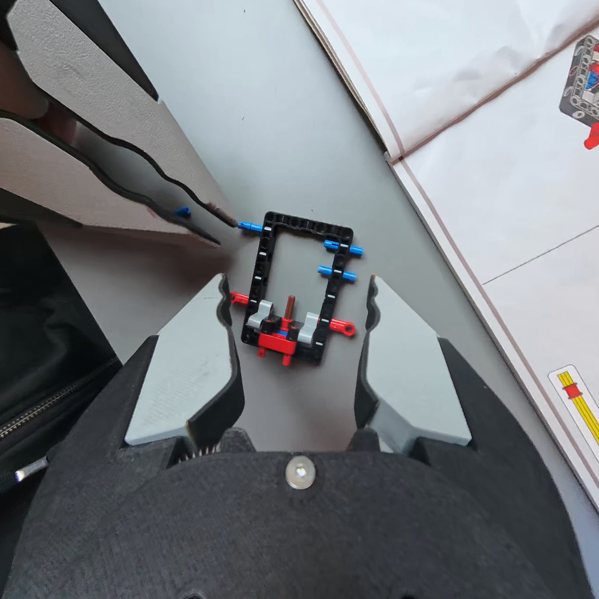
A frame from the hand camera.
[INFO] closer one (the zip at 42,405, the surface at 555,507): the surface at 555,507
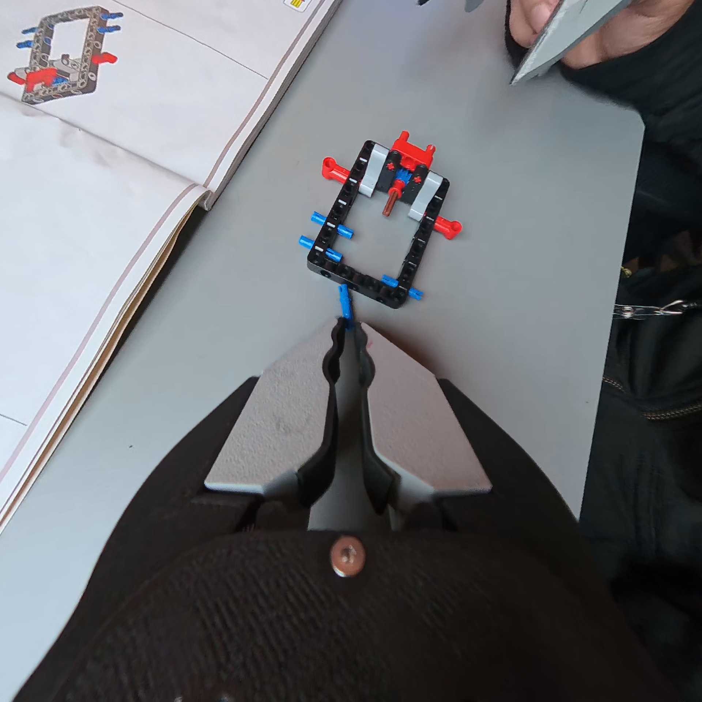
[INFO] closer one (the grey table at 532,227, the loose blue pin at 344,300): the loose blue pin
